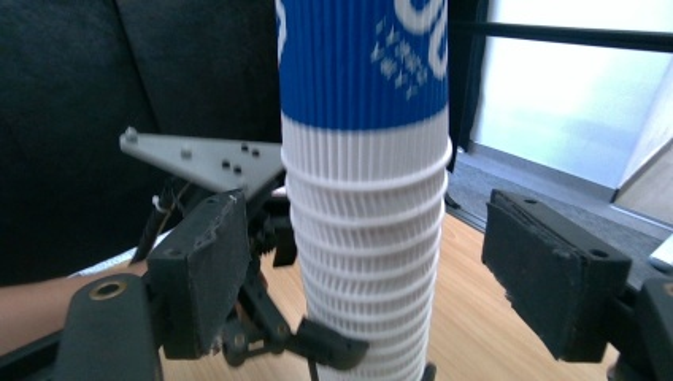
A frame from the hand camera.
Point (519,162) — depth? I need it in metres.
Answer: 1.805 metres
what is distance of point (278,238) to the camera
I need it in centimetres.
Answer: 23.3 centimetres
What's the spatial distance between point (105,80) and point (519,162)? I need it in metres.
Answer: 1.846 metres
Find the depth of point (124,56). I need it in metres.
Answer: 1.047 metres
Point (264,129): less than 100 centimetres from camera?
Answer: no
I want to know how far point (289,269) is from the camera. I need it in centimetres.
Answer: 51.0 centimetres
